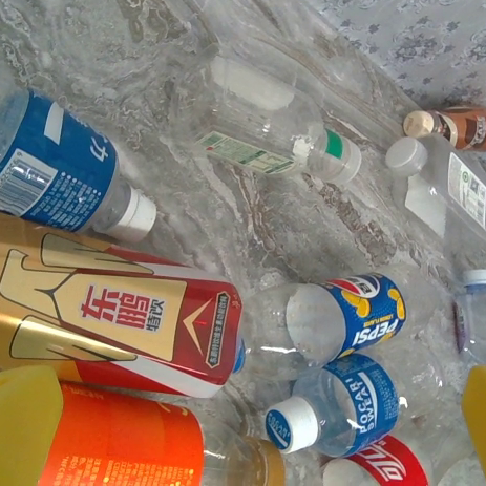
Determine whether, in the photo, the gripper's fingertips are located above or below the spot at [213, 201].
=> Below.
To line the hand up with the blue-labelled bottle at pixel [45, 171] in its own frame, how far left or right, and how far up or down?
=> Left: 9.3 centimeters and up: 2.0 centimeters.
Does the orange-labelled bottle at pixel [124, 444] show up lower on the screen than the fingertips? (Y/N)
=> Y.
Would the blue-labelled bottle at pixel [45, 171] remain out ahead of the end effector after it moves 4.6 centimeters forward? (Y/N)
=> Y.
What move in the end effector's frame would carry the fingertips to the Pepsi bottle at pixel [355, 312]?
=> Right: 6.7 centimeters, down: 10.1 centimeters and forward: 16.8 centimeters.
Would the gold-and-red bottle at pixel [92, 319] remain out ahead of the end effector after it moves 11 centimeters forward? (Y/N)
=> N.
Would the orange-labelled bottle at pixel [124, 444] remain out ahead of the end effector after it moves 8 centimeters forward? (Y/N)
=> N.
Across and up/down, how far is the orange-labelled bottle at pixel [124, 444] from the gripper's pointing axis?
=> Left: 5.8 centimeters and down: 8.4 centimeters.
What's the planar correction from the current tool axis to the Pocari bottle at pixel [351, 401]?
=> Right: 6.0 centimeters and down: 14.2 centimeters.
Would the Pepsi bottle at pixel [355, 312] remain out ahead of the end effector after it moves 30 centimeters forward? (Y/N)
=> N.
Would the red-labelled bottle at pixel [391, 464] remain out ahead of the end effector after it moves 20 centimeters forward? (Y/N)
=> N.
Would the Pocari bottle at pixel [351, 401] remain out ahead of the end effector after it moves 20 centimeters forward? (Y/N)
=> N.
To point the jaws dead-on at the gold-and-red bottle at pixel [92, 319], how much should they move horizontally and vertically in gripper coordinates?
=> Left: 7.0 centimeters and down: 3.5 centimeters.
